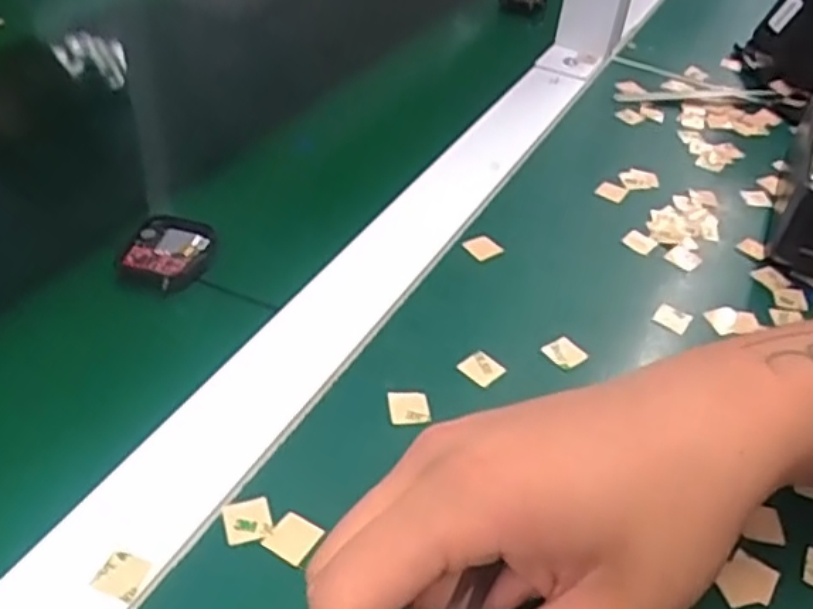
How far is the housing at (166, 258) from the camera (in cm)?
36.9
